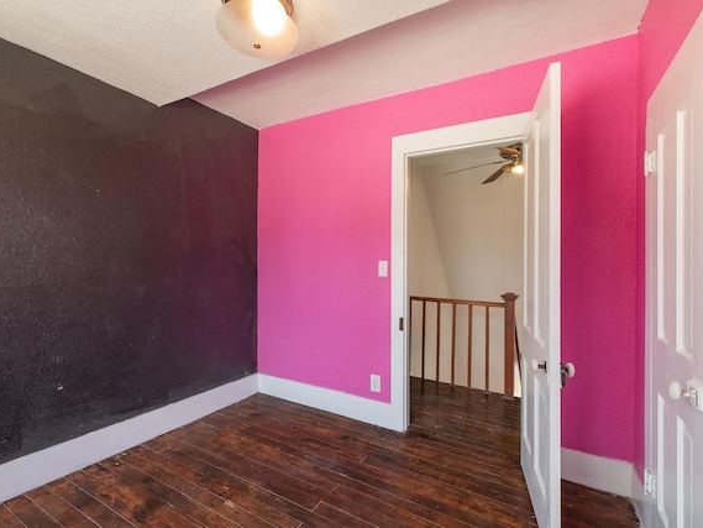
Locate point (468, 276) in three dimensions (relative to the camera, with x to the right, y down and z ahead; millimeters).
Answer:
(1651, 176, 4868)

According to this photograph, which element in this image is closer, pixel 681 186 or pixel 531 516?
pixel 681 186

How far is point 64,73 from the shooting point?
6.14 feet

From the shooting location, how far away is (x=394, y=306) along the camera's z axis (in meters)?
2.48

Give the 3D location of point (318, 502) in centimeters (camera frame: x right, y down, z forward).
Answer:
(-17, 122, 173)

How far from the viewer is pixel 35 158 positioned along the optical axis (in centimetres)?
176

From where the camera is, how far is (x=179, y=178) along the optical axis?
7.99 feet

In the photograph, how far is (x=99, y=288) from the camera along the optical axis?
201 centimetres

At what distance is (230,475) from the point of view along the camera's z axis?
1.93 meters

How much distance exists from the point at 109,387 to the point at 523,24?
10.1 ft

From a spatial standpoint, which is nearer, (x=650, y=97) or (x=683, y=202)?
(x=683, y=202)

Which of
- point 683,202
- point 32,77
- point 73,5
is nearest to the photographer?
point 683,202

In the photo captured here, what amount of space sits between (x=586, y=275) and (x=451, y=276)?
10.3 ft

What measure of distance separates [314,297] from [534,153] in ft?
6.10

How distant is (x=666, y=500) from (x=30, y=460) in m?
2.88

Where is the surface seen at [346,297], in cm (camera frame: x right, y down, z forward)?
(-4, 27, 271)

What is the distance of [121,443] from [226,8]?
2.48m

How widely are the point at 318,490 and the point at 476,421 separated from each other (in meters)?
1.38

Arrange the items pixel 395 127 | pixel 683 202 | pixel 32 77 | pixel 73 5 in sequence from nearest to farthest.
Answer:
pixel 683 202 → pixel 73 5 → pixel 32 77 → pixel 395 127

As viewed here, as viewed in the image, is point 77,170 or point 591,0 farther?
point 77,170

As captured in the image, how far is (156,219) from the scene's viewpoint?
2.29m

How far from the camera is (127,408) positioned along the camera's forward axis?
2159mm

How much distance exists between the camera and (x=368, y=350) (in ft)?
8.56
